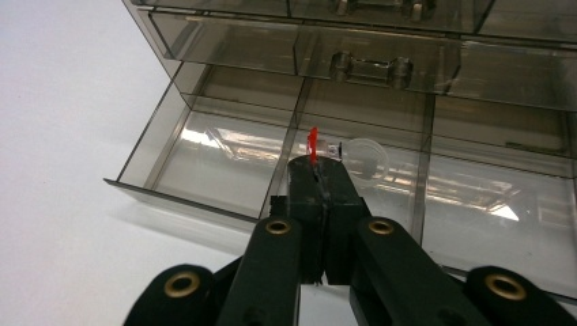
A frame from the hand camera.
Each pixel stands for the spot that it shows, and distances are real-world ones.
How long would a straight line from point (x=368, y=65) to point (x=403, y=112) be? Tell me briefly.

About 2.4 inches.

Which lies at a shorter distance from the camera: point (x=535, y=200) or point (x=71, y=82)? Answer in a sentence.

Point (x=535, y=200) is closest.

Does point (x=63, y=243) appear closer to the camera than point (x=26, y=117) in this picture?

yes

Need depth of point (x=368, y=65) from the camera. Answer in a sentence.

Its depth is about 5.1 inches.

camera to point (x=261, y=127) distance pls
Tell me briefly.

Somewhere near 7.3 inches.

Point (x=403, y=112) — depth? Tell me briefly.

7.1 inches or so.

